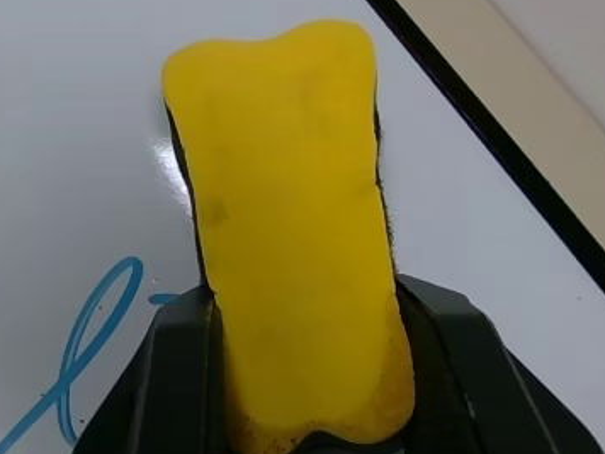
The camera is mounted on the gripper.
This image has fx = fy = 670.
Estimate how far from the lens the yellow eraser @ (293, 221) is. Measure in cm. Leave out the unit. 9
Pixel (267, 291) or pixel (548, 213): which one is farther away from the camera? pixel (548, 213)
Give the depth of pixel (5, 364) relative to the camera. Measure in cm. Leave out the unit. 12
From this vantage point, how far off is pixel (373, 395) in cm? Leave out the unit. 9
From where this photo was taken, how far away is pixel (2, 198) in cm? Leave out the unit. 13
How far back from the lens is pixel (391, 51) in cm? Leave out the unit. 13
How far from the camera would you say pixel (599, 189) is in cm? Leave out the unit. 12
